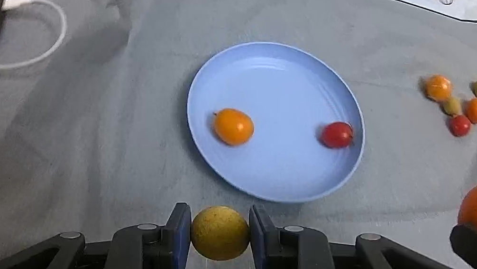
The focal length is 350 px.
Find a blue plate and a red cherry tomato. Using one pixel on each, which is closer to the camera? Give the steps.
Blue plate: at (291, 95), depth ≈ 38.6 cm
Red cherry tomato: at (338, 133), depth ≈ 34.9 cm
Depths: 34.9 < 38.6
Closer to the camera: red cherry tomato
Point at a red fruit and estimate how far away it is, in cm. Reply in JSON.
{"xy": [459, 125], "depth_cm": 39.1}
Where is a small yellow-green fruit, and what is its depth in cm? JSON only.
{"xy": [220, 235], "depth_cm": 12.9}
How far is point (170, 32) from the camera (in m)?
0.420
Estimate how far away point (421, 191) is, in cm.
35.1
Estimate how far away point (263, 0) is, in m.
0.471
